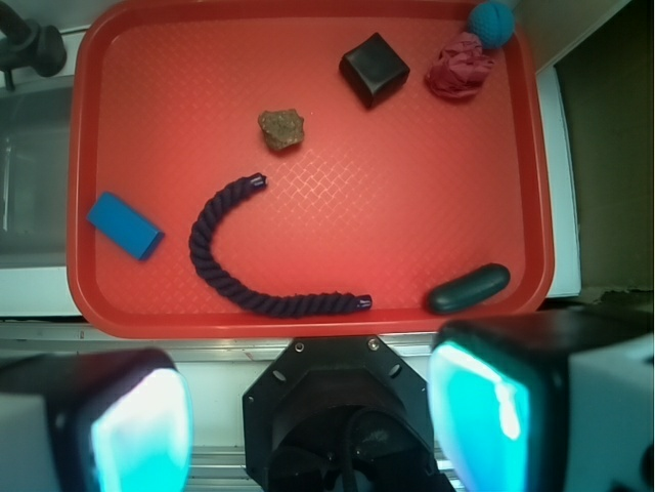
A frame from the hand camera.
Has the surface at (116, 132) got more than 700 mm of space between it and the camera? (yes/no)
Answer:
No
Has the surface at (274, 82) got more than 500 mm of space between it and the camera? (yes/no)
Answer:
No
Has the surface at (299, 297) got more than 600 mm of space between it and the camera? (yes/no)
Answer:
No
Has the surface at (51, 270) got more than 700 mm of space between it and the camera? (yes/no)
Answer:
No
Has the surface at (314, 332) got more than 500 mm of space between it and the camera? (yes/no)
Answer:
No
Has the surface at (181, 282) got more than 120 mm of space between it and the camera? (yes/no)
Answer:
Yes
